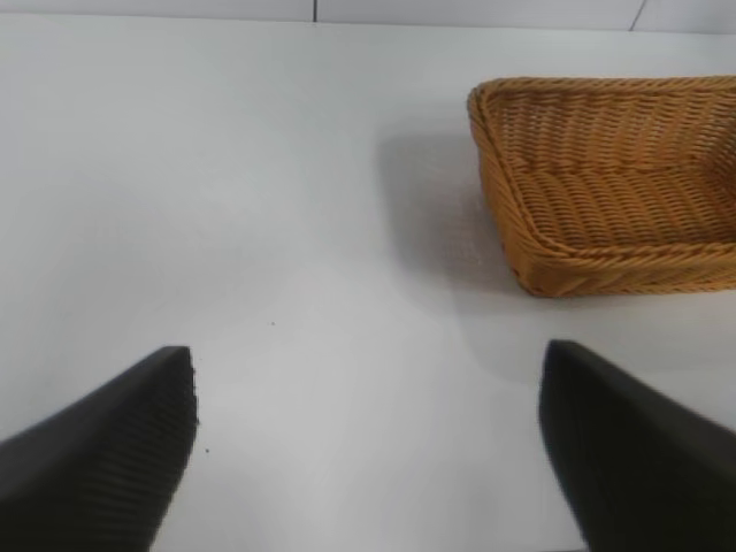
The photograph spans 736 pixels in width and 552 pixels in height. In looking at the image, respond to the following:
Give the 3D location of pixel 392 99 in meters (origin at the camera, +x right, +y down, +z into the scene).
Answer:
(0.018, -0.157, 0.589)

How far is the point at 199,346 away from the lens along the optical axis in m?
0.398

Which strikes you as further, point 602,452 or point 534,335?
point 534,335

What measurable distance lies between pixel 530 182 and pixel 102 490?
19.21 inches

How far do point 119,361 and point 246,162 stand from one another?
0.202 m

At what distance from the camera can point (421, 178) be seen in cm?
52.0

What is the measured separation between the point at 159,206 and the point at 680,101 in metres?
0.445

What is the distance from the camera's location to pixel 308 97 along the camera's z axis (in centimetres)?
57.9

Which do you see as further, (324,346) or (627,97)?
(627,97)

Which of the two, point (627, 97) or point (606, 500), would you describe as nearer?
point (606, 500)

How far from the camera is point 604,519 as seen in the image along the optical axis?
0.098 metres

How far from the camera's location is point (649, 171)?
54.9 cm

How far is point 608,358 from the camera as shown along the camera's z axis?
427 millimetres

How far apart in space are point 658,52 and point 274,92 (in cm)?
45.3

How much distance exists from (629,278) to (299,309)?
0.764 ft

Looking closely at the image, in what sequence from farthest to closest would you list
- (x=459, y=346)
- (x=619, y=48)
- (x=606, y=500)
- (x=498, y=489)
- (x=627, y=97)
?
1. (x=619, y=48)
2. (x=627, y=97)
3. (x=459, y=346)
4. (x=498, y=489)
5. (x=606, y=500)

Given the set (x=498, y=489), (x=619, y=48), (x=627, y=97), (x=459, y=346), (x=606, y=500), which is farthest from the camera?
(x=619, y=48)

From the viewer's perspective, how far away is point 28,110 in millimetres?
523

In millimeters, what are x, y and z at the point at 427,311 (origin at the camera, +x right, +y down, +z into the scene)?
(39, 39, 434)

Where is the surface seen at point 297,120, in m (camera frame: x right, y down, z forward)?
(-0.072, -0.129, 0.554)

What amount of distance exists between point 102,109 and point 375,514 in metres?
0.417

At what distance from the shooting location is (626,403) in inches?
3.62

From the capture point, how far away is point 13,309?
1.317ft
